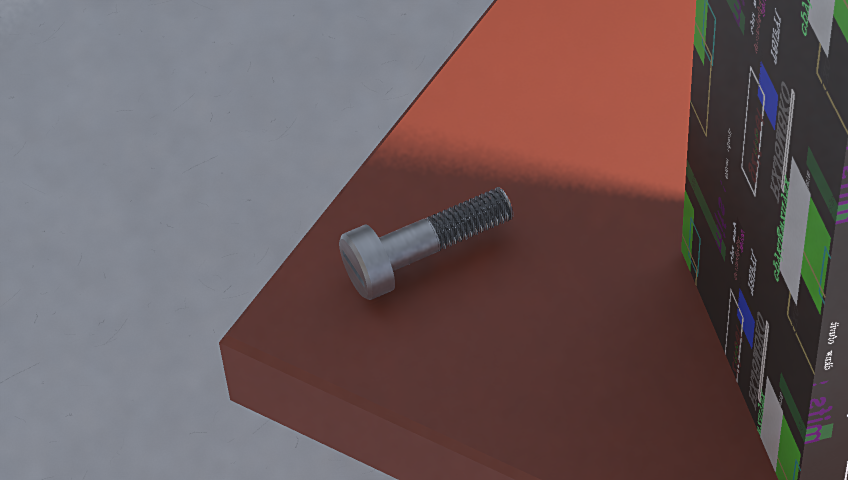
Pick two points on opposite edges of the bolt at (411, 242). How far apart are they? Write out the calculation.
True span ≈ 4.7 cm
Endpoints: (347, 270), (509, 201)
Span in the image = √((509 - 347)² + (270 - 201)²) = 176 px
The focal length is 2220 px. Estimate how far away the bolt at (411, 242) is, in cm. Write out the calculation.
Depth = focal length · true span / span in the image = 2220 · 4.7 / 176 = 59.3 cm
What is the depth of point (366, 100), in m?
1.519
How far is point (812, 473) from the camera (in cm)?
52.8
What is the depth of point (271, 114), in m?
1.515
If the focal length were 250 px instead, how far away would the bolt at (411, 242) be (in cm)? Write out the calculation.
Depth = focal length · true span / span in the image = 250 · 4.7 / 176 = 6.7 cm
